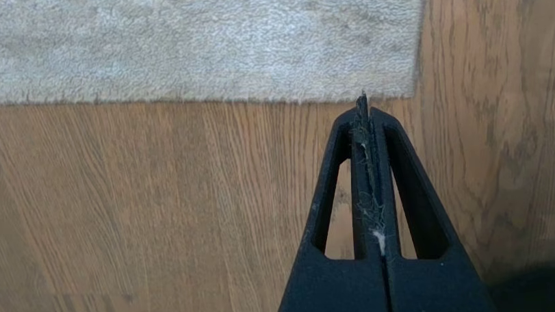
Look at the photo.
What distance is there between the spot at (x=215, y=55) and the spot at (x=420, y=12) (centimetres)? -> Looks like 21.2 cm.
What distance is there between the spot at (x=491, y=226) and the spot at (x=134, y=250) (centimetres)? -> Looks like 46.5 cm.
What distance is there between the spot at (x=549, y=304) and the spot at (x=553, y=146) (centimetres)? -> Looks like 17.3 cm.
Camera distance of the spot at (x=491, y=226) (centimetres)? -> Close to 52.6 cm.
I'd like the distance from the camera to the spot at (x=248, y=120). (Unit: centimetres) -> Roughly 50.5 cm from the viewpoint.
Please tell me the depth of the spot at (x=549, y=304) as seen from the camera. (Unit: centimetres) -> The camera is 43.3 cm from the spot at (x=549, y=304).
